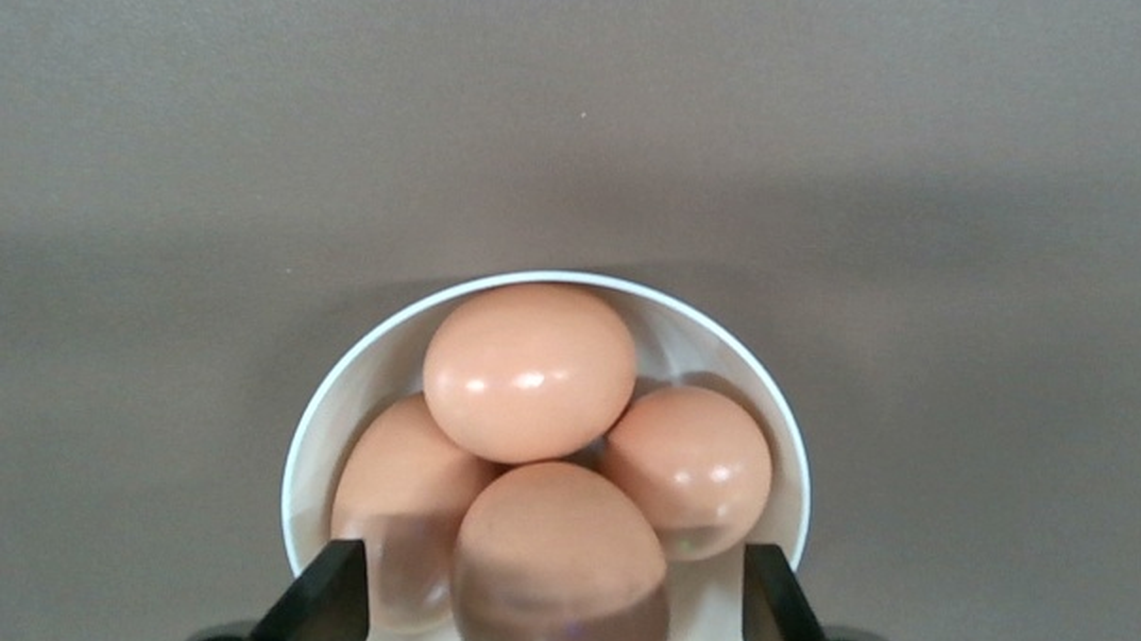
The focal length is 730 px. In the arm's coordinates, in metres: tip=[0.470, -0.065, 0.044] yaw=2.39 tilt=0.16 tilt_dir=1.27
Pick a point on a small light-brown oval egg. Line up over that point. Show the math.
Small light-brown oval egg: pixel (686, 452)
Spot straight below the gripper: (561, 566)
Offset right in the picture: about 0.030 m
Offset up in the picture: about 0.021 m
Picture right, in the arm's axes = (cos(yaw), sin(yaw)) = (cos(2.39), sin(2.39)) = (-0.731, 0.683)
Picture up, in the arm's axes = (-sin(yaw), cos(yaw)) = (-0.683, -0.731)
Move = offset right * picture right + offset up * picture up = 0.030 * (-0.731, 0.683) + 0.021 * (-0.683, -0.731) = (-0.036, 0.005) m
Goal = tip + move = (0.470, -0.065) + (-0.036, 0.005) = (0.434, -0.060) m
Length of the move = sqrt((-0.036)^2 + 0.005^2) = 0.036 m
Lined up already (within 0.02 m)? 0.036 >= 0.02, so no
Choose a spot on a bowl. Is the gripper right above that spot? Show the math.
Bowl: pixel (686, 348)
Spot straight below the gripper: (561, 566)
Offset right in the picture: about 0.034 m
Offset up in the picture: about 0.038 m
Picture right, in the arm's axes = (cos(yaw), sin(yaw)) = (cos(2.39), sin(2.39)) = (-0.731, 0.683)
Picture up, in the arm's axes = (-sin(yaw), cos(yaw)) = (-0.683, -0.731)
Move = offset right * picture right + offset up * picture up = 0.034 * (-0.731, 0.683) + 0.038 * (-0.683, -0.731) = (-0.051, -0.005) m
Goal = tip + move = (0.470, -0.065) + (-0.051, -0.005) = (0.419, -0.070) m
Length of the move = sqrt((-0.051)^2 + (-0.005)^2) = 0.051 m
Lined up (within 0.02 m)? 0.051 >= 0.02, so no
